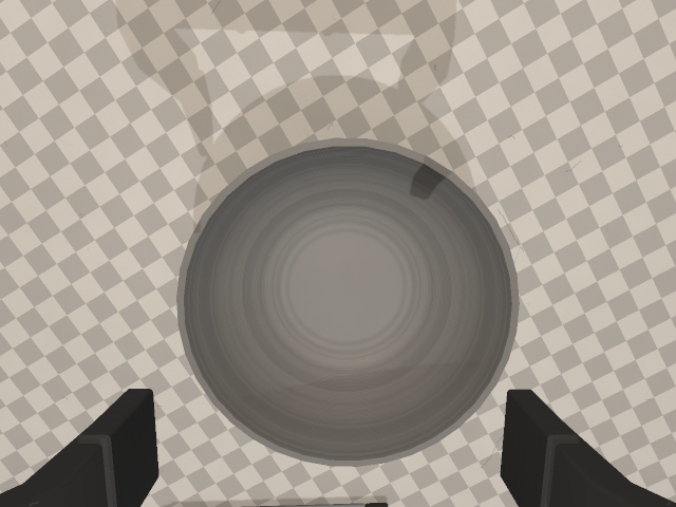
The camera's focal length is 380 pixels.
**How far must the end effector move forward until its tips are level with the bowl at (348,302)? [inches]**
4.4

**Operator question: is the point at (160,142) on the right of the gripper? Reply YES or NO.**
NO.

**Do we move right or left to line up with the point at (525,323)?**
right

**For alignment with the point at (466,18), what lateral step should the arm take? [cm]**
right: 6.4

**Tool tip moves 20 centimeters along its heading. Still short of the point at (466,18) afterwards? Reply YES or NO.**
NO.

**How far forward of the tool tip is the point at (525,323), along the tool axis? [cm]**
11.3

